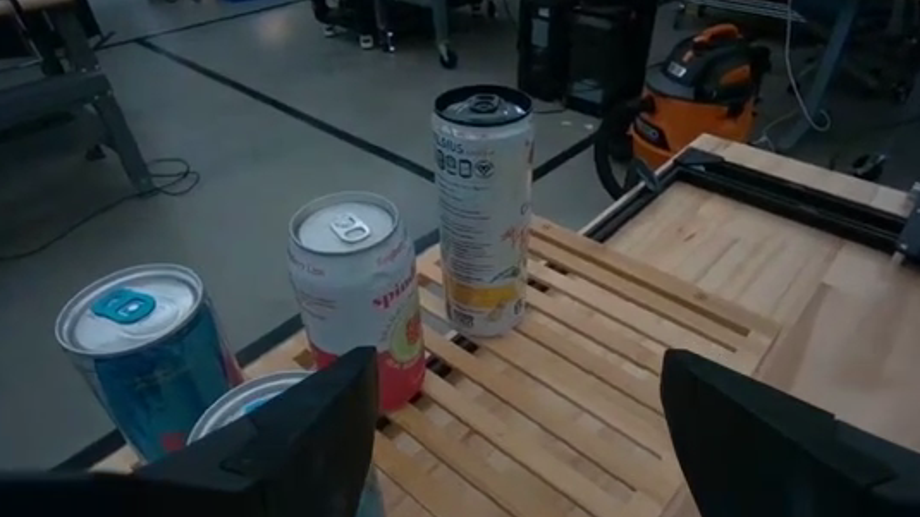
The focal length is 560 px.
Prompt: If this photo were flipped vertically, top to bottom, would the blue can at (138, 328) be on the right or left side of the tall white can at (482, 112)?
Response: left

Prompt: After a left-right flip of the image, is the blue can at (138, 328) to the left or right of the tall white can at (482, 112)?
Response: right

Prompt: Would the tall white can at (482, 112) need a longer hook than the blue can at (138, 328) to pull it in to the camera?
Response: yes

